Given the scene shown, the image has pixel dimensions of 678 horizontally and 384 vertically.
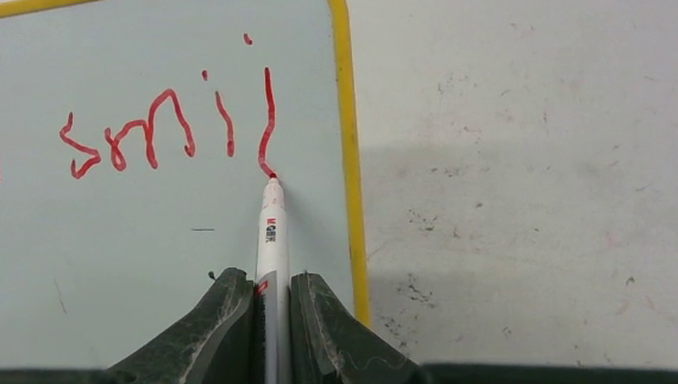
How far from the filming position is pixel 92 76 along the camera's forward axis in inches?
8.37

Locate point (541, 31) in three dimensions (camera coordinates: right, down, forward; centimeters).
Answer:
(17.7, -14.1, 48.3)

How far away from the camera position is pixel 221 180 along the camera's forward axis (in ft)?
0.692

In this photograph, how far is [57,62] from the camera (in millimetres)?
214

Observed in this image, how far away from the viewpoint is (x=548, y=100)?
43.6cm

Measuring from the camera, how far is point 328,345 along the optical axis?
0.280 feet

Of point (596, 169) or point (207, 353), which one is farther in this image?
point (596, 169)

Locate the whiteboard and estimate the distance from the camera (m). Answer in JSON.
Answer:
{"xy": [19, 255], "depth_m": 0.243}

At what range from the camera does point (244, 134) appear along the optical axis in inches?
8.05

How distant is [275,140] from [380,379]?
0.143m

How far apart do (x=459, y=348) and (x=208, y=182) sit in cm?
20.4

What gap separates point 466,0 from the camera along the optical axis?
52.1cm

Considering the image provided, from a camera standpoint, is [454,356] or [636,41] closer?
[454,356]

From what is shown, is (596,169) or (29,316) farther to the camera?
(596,169)

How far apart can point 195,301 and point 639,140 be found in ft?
1.127

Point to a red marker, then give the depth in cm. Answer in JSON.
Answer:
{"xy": [271, 244], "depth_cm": 15.2}

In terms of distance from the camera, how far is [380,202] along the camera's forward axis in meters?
0.402

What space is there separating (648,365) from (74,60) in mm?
348

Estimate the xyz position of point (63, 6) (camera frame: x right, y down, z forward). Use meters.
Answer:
(-0.115, -0.078, 0.208)
